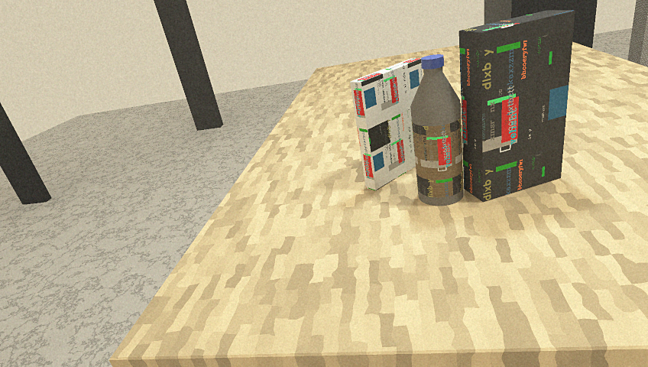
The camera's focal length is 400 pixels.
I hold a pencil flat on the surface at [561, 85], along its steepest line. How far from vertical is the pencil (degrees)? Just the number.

0

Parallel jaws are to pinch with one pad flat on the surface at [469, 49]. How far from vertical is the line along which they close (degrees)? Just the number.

90

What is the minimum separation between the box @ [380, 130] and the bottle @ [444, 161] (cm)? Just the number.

6.6

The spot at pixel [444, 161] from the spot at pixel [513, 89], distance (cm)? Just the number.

13.0

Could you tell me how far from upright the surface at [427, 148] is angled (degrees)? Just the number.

0

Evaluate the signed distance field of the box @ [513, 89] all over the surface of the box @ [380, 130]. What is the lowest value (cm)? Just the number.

12.1

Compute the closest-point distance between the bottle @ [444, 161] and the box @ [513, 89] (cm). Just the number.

0.4

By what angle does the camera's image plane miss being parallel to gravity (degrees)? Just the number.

25

